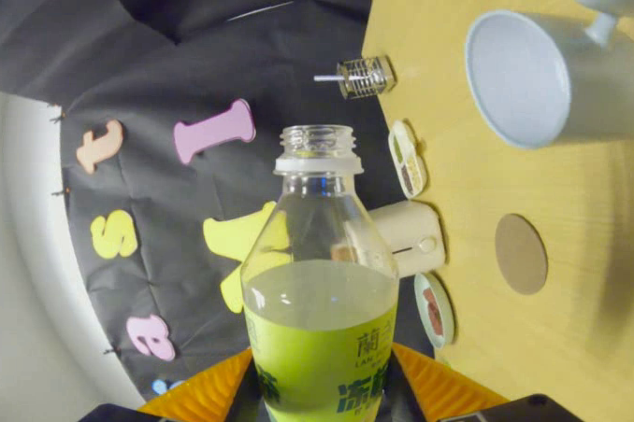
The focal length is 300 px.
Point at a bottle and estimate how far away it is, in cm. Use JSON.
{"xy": [318, 269], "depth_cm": 9.4}
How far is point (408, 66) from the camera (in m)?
0.440
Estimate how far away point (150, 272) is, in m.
0.899
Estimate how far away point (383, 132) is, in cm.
77.6
